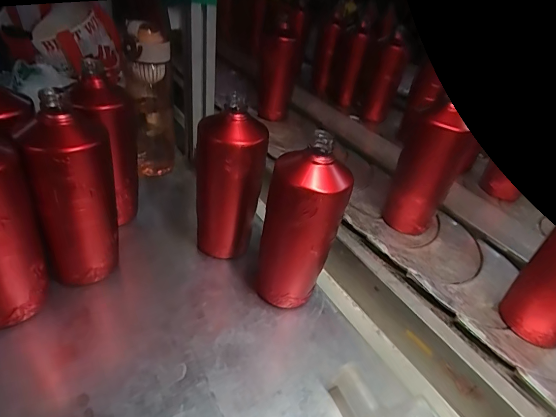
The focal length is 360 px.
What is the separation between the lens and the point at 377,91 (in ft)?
3.213

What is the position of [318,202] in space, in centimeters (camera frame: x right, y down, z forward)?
(4.0, -0.6, 35.7)

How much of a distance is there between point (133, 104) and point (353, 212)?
431mm

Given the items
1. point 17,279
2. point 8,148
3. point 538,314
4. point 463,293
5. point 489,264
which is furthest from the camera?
point 489,264

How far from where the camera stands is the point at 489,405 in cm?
37.3

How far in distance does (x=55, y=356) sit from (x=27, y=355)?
0.026m

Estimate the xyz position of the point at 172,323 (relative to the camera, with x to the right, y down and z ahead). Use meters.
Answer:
(-0.120, 0.130, 0.410)

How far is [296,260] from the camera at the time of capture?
0.414 metres

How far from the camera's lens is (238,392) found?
0.358 metres

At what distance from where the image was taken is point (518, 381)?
0.383m

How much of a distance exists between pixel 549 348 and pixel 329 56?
0.938 meters

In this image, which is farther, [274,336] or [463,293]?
[463,293]

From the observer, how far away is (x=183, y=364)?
37.2 cm

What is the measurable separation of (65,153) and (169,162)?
37.1 cm

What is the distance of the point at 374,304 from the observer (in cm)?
48.4

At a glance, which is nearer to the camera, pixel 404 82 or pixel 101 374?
pixel 101 374

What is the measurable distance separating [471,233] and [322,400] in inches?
15.28

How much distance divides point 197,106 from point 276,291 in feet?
1.377

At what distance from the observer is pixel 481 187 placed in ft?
2.422

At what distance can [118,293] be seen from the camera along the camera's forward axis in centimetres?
44.1

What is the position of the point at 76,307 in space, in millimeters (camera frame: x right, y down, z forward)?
(-231, 113, 415)

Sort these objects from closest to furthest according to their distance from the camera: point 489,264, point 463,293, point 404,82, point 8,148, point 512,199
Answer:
1. point 8,148
2. point 463,293
3. point 489,264
4. point 512,199
5. point 404,82

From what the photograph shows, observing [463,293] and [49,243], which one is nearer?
[49,243]
